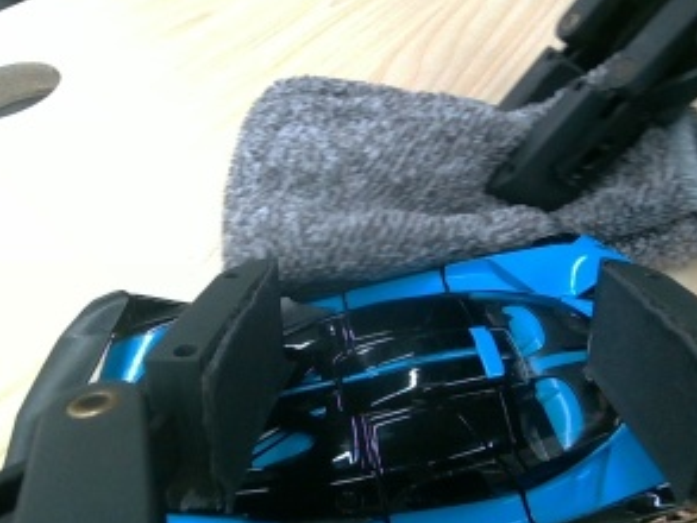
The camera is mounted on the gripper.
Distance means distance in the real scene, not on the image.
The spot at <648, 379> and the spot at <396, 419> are 3.9 cm apart.
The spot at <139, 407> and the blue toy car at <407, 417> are 4.1 cm apart.
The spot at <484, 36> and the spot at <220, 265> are 17.3 cm apart.
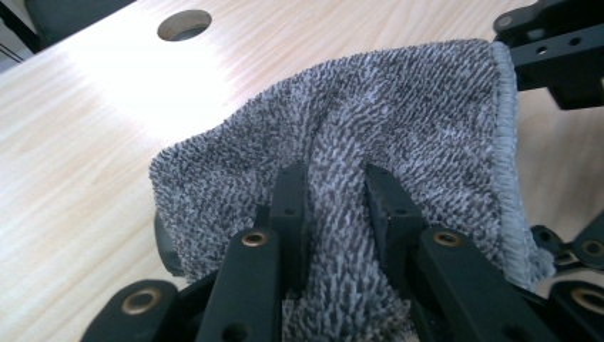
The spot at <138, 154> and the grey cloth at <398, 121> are 16.4 cm apart.
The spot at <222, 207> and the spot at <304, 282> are 4.7 cm apart.
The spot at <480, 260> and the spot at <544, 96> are 18.0 cm apart.
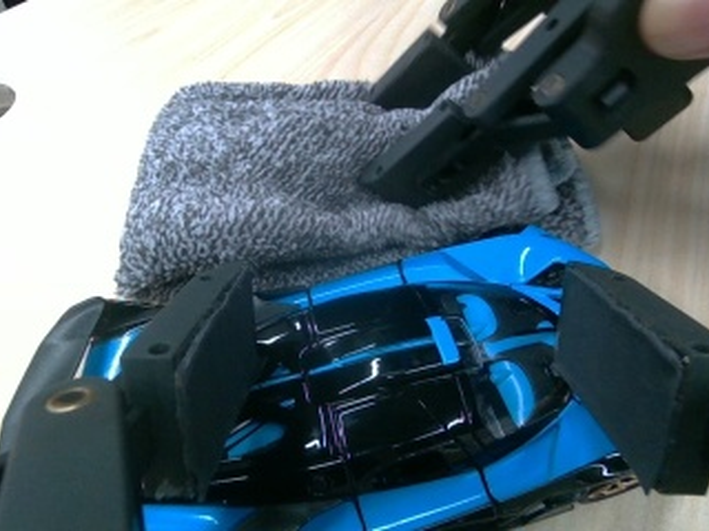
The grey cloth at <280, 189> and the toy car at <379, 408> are 7.6 cm apart.
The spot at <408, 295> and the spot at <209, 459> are 5.2 cm apart.
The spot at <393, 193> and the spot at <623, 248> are 8.1 cm apart.
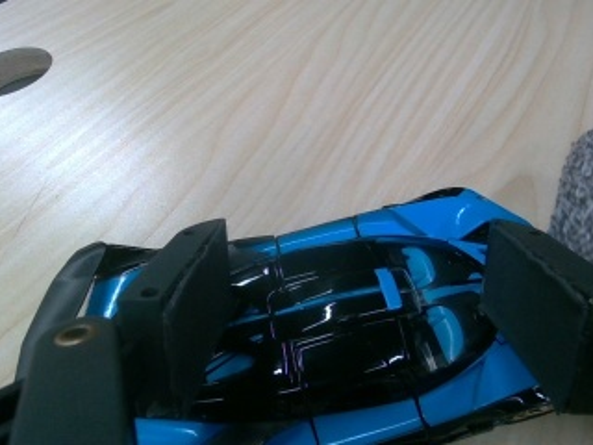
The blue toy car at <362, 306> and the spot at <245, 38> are 20.5 cm apart.
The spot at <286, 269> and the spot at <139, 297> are 3.8 cm apart.
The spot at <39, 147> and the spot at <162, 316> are 17.5 cm apart.
